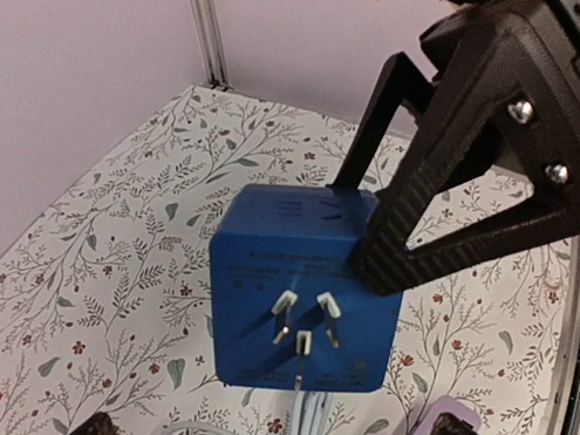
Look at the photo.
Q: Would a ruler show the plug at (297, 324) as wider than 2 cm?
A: Yes
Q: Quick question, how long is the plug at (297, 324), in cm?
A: 7.4 cm
